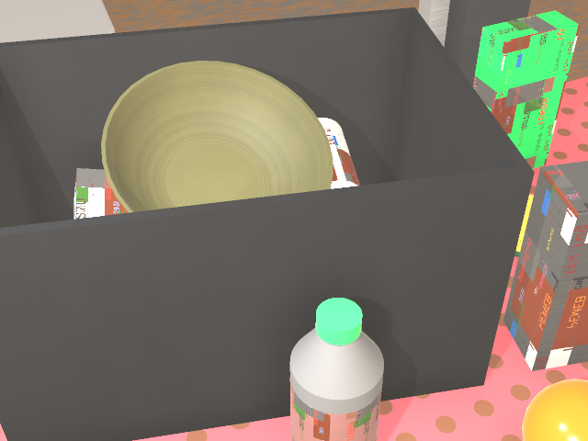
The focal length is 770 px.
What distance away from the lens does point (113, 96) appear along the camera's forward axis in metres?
0.695

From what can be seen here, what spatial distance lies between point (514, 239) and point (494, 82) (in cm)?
28.9

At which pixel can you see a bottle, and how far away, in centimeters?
(335, 378), 50.2 centimeters

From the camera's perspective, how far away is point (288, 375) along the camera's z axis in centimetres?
59.0

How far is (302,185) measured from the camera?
632 millimetres

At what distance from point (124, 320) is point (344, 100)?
0.330 m

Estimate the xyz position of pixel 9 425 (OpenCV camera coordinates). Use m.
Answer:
(-0.209, 0.151, 0.568)

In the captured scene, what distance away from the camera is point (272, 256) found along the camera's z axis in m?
0.510

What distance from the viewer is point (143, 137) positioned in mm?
628

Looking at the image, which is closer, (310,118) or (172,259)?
(172,259)

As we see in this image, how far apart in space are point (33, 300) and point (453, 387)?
343 mm

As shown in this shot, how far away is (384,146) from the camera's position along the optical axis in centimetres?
78.6

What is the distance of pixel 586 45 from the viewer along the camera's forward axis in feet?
8.781

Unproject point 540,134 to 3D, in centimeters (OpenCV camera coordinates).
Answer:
(27.2, -9.5, 85.1)

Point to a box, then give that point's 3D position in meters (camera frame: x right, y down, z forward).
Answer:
[526, 77], at (0.238, -0.146, 0.789)

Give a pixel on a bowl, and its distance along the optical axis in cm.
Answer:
[211, 139], 65.8 cm

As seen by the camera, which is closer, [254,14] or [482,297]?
[482,297]

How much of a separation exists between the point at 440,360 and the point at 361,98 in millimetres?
269

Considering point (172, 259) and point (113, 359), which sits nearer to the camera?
point (172, 259)

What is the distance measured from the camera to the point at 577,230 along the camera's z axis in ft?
1.824
